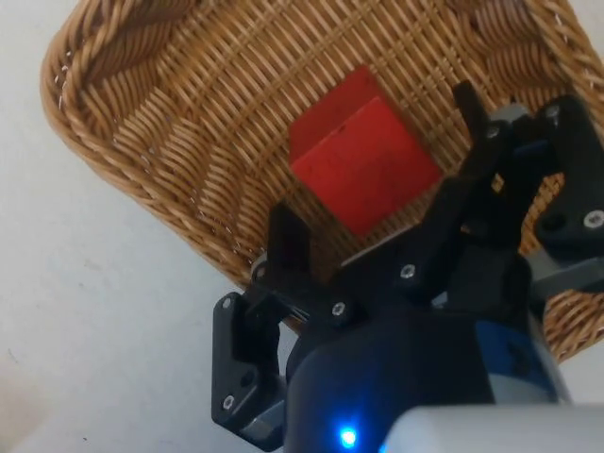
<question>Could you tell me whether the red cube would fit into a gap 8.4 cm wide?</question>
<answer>Yes.</answer>
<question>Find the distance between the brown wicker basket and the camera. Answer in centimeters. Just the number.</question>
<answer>29.0</answer>
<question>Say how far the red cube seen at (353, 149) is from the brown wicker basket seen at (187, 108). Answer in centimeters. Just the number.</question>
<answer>9.7</answer>
